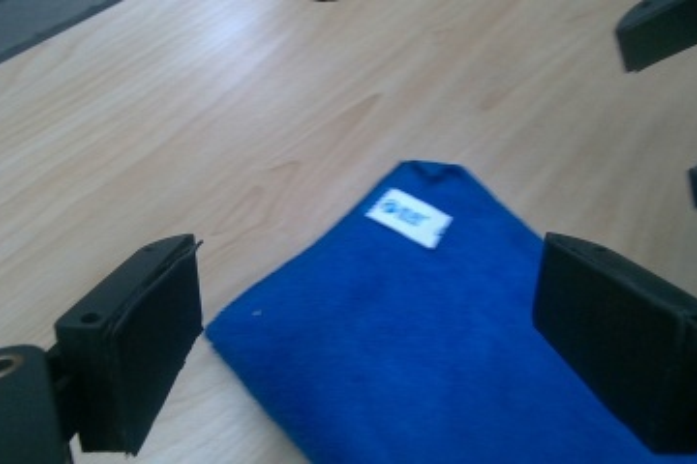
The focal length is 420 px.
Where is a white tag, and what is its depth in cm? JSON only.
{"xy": [399, 209], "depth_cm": 21.2}
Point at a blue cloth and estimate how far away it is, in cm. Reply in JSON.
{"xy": [386, 350], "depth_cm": 18.3}
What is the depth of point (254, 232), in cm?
21.1
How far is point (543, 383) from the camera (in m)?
0.178
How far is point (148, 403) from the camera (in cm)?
7.4
